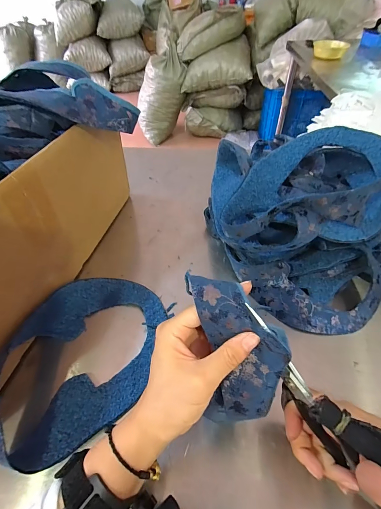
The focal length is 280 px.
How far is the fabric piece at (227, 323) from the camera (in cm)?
22.0
